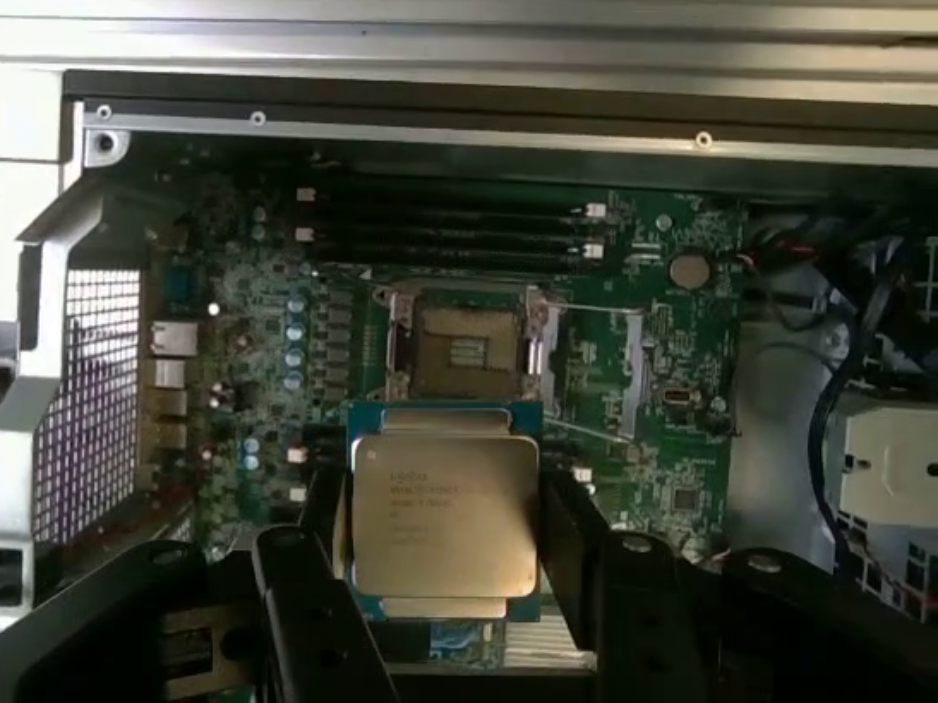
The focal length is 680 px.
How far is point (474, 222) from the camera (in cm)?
35.9
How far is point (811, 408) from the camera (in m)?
0.362
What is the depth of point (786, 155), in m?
0.206
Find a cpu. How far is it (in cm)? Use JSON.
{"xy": [444, 523], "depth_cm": 13.4}
